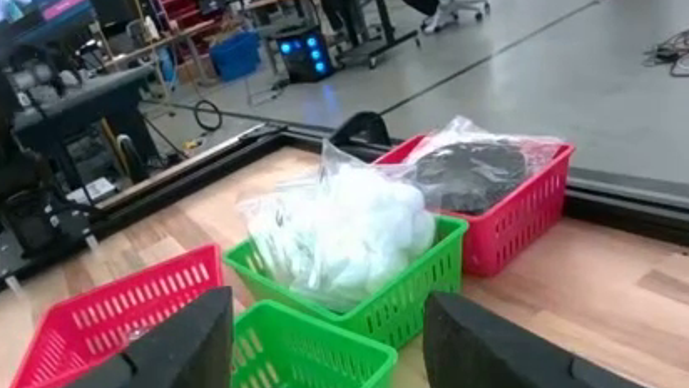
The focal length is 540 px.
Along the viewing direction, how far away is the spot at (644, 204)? 389 mm.
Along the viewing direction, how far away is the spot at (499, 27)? 4962 mm.
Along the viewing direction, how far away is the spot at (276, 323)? 326 mm.
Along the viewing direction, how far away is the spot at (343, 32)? 5126 mm.
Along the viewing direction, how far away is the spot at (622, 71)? 3216 mm.
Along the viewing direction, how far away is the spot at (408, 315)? 336 mm.
